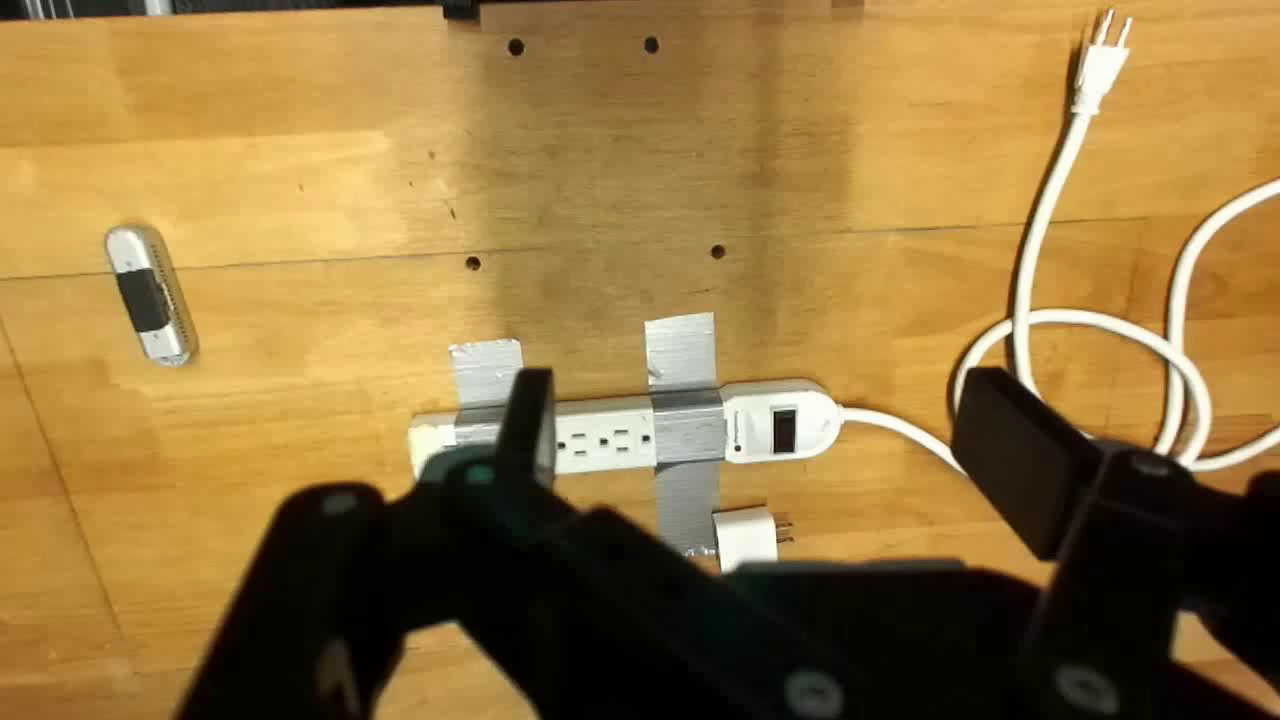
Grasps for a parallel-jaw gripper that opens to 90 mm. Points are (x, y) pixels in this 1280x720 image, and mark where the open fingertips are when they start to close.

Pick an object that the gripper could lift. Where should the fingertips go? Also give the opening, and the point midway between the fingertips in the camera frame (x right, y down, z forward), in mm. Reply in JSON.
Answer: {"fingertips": [[100, 295], [217, 308]], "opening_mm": 71, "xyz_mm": [-310, -39, 470]}

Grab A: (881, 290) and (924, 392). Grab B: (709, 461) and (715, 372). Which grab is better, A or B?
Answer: B

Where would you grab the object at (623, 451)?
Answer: [[741, 473], [742, 358]]

